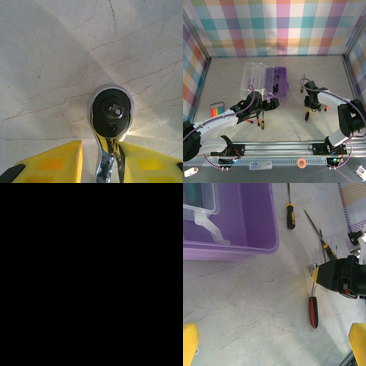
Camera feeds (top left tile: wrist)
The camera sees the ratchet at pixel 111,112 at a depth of 89 mm.
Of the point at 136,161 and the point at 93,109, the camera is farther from the point at 93,109.
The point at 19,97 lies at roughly 104 mm from the camera.
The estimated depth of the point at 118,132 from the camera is 92 mm.
